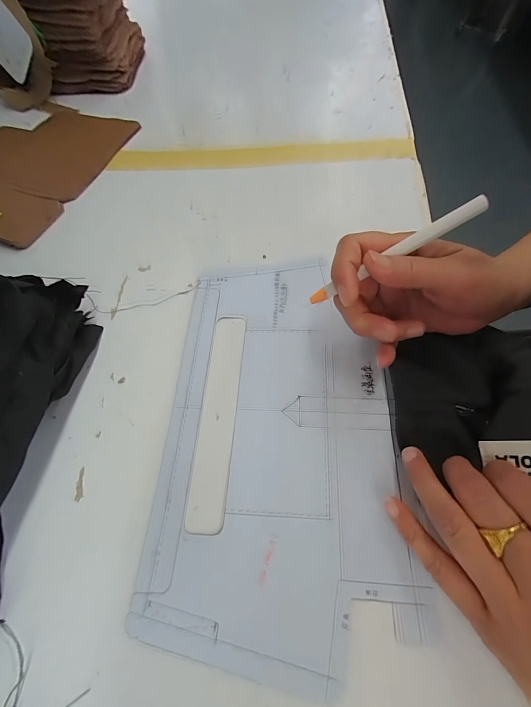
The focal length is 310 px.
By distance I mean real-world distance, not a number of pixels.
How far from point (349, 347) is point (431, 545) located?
137 mm

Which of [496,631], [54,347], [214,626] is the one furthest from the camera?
[54,347]

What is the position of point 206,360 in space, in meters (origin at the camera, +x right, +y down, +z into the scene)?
(-0.048, 0.005, 0.253)

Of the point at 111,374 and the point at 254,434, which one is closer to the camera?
the point at 254,434

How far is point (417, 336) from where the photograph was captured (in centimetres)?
20.3

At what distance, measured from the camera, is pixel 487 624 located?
0.138m

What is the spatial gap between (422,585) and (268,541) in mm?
90

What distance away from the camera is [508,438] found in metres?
0.189

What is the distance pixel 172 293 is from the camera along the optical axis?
0.288m

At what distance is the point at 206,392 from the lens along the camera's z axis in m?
0.238

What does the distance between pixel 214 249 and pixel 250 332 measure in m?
0.108

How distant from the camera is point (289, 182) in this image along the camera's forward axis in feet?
1.145

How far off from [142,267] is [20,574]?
0.822 ft

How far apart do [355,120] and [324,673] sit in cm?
55.9

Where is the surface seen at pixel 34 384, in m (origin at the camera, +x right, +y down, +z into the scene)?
(-0.147, 0.019, 0.198)

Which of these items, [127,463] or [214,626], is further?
[127,463]

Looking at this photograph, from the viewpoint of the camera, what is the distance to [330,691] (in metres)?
0.155

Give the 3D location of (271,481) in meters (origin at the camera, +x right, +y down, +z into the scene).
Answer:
(0.004, 0.084, 0.202)

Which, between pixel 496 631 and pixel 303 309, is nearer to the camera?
pixel 496 631

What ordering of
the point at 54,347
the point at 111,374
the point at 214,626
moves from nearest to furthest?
the point at 214,626 → the point at 54,347 → the point at 111,374

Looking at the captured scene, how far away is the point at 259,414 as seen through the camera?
8.88 inches

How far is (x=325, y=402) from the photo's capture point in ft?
0.742

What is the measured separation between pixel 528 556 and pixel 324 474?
104 mm
